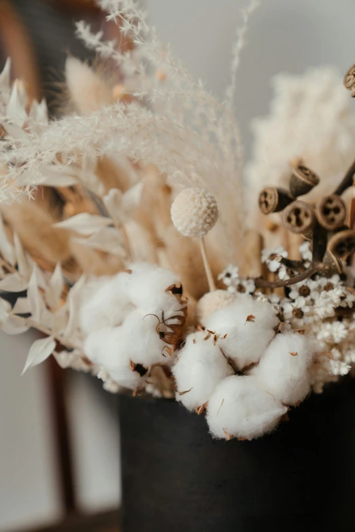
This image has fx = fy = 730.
Query: will need to grip the eucalyptus seed pod at x=274, y=200, how wide is it
Report lengths in cm. Just the number.
Result: 1.5
